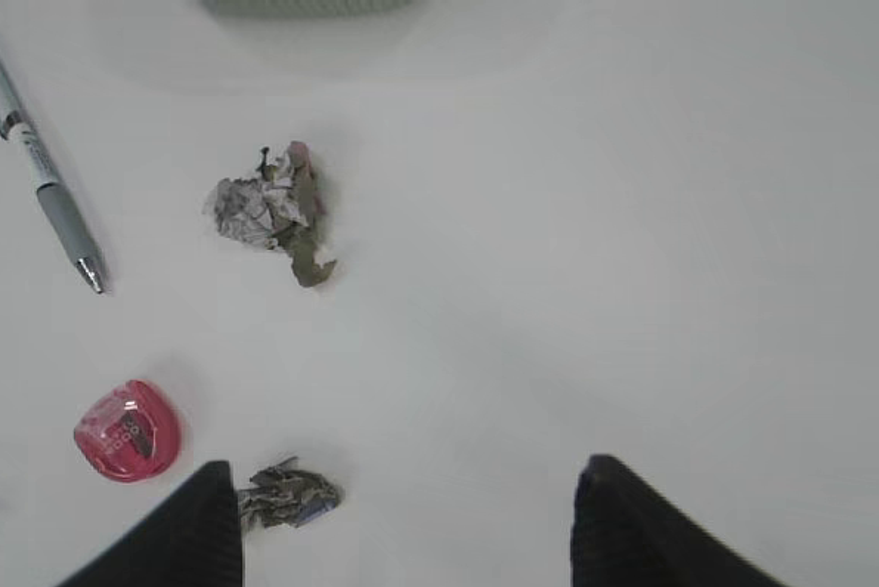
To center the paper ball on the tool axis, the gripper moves 5 centimetres to the left and 11 centimetres down.
